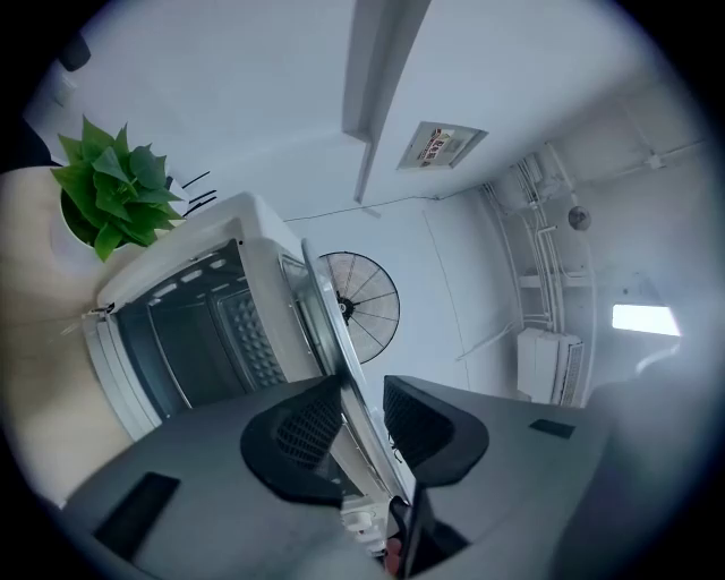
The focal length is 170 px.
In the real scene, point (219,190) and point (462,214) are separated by two hundred twenty-two centimetres, point to point.
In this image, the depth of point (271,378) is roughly thirty-four centimetres.
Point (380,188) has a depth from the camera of one hundred twenty-six centimetres.
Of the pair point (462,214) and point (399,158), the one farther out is point (462,214).
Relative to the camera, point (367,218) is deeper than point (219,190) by seventy-eight centimetres.
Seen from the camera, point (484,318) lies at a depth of one hundred seventy centimetres.
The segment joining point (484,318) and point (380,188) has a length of one hundred seventy-six centimetres.
